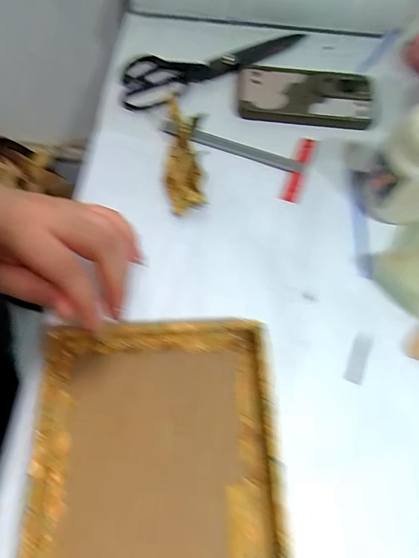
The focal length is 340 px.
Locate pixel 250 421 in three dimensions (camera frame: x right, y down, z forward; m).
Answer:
(0.032, 0.112, 0.269)

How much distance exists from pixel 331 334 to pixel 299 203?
14.0cm

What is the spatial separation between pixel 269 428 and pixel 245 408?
2.7 centimetres

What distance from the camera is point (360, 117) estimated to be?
39.3 centimetres

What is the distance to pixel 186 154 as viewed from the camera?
0.361 m

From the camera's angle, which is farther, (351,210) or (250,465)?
(351,210)

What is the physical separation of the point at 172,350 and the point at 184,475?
0.308 feet

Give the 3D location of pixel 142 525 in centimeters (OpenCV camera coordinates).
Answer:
(-4.9, 18.0, 24.9)

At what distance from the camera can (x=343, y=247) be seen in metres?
0.338

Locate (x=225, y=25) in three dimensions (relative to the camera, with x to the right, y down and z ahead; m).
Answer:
(0.022, -0.351, 0.474)

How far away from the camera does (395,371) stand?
0.293 m

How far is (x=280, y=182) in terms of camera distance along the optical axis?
36.7cm

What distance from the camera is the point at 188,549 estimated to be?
244mm

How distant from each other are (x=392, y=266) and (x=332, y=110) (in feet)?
0.665

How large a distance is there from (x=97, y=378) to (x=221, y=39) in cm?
50.2

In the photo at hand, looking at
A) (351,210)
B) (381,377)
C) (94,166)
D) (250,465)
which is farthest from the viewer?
(94,166)

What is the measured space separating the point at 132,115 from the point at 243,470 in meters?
0.387

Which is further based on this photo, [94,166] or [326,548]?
[94,166]

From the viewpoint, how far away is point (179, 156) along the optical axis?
14.17 inches

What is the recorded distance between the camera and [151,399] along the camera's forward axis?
27.7cm

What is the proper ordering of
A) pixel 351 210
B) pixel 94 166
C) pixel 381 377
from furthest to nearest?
pixel 94 166
pixel 351 210
pixel 381 377

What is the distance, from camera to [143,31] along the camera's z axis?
0.550m

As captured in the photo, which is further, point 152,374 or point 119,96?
point 119,96
